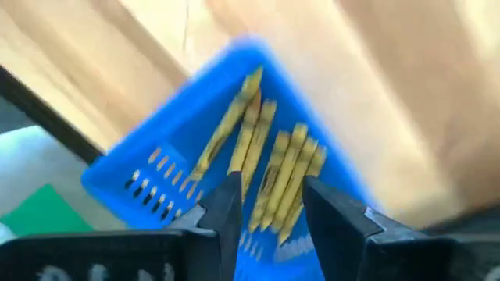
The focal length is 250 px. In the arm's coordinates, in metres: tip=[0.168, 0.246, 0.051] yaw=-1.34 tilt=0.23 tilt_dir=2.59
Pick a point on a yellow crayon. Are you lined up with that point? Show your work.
Yellow crayon: at (282, 140)
Going straight down, the gripper lands at: (287, 125)
Gap right in the image ~ -0.002 m
Gap up in the image ~ -0.010 m
Image right, in the arm's axes = (cos(yaw), sin(yaw)) = (cos(-1.34), sin(-1.34)) = (0.229, -0.973)
Image up, in the arm's axes = (-sin(yaw), cos(yaw)) = (0.973, 0.229)
Move = gap right * image right + gap up * image up = -0.002 * (0.229, -0.973) + (-0.010) * (0.973, 0.229) = (-0.010, 0.000) m
Target = tip + move = (0.168, 0.246) + (-0.010, 0.000) = (0.158, 0.246) m
Distance to move = sqrt((-0.010)**2 + 0.000**2) = 0.010 m
Lined up (within 0.02 m)? 0.010 < 0.02, so yes
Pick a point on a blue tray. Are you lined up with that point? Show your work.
Blue tray: at (191, 108)
Going straight down, the gripper lands at: (287, 125)
Gap right in the image ~ -0.055 m
Gap up in the image ~ 0.014 m
Image right, in the arm's axes = (cos(yaw), sin(yaw)) = (cos(-1.34), sin(-1.34)) = (0.229, -0.973)
Image up, in the arm's axes = (-sin(yaw), cos(yaw)) = (0.973, 0.229)
Move = gap right * image right + gap up * image up = -0.055 * (0.229, -0.973) + 0.014 * (0.973, 0.229) = (0.001, 0.057) m
Target = tip + move = (0.168, 0.246) + (0.001, 0.057) = (0.169, 0.303) m
Distance to move = sqrt(0.001**2 + 0.057**2) = 0.057 m
Lined up (within 0.02 m)? 0.057 >= 0.02, so no
